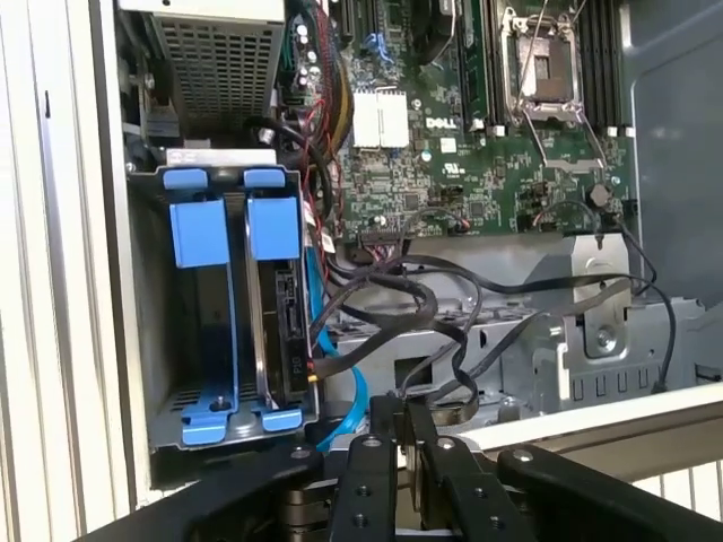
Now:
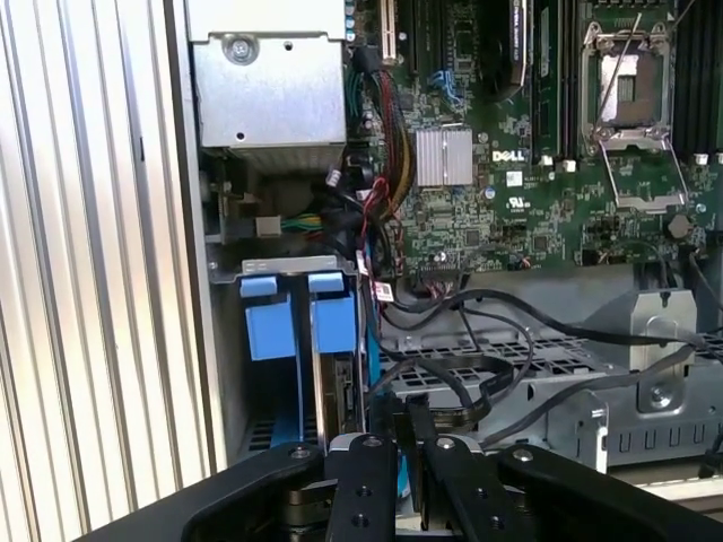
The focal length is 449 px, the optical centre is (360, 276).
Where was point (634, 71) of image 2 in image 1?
[547, 53]
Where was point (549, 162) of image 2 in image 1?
[480, 125]
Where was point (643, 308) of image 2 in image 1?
[581, 250]
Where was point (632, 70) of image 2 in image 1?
[545, 52]
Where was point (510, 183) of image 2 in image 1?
[444, 149]
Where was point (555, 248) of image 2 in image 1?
[491, 215]
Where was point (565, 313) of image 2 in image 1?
[504, 279]
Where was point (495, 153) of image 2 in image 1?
[428, 119]
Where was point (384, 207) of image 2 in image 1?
[324, 147]
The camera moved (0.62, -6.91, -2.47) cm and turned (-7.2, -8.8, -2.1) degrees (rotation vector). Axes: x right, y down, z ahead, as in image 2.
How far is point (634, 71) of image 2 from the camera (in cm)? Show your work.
Match in image 1: (547, 53)
Lens distortion: small
With the camera's turn undone = (547, 53) rotated by (7.2, 8.8, 2.1) degrees = (665, -37)
Disparity in y = -37 − 71 = -108 px
Pixels from centre = -37 − 276 = -313 px
Depth = (focal length × move down − pixels from centre × move ahead) / disparity = (449 × (-6.91) − (-313) × (-2.47)) / (-108) = (-3102.59 − 773.11) / (-108) = -3875.7 / (-108) = 35.9 cm
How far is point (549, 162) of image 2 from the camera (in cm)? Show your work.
Match in image 1: (480, 125)
Lens distortion: small
With the camera's turn undone = (480, 125) rotated by (7.2, 8.8, 2.1) degrees = (574, 54)
Disparity in y = 54 − 162 = -108 px
Pixels from centre = 54 − 276 = -222 px
Depth = (focal length × move down − pixels from centre × move ahead) / disparity = (449 × (-6.91) − (-222) × (-2.47)) / (-108) = (-3102.59 − 548.34) / (-108) = -3650.93 / (-108) = 33.8 cm
